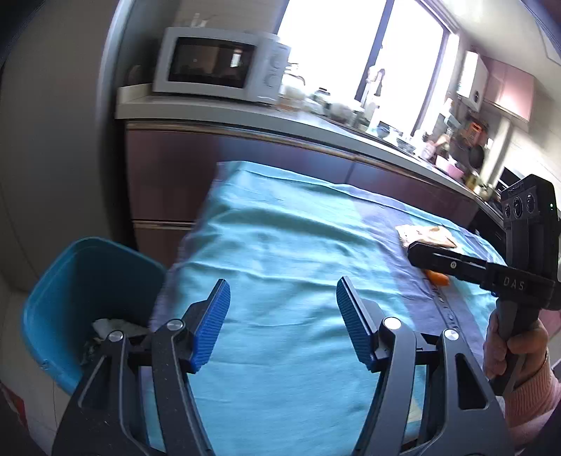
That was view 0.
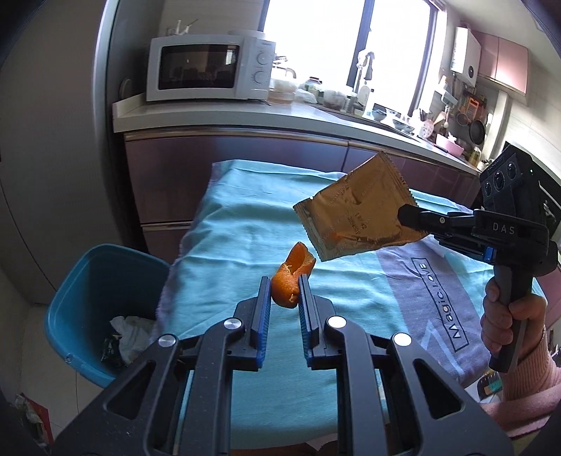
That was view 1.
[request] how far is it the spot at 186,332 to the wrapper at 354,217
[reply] 17.8 cm
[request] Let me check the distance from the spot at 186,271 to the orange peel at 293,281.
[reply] 13.4 cm
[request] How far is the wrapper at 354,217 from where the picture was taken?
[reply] 18.5 cm
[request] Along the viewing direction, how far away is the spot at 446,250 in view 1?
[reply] 32.5 cm
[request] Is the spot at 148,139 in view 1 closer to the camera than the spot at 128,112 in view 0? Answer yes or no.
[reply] no
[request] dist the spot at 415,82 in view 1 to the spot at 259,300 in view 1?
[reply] 204.3 cm
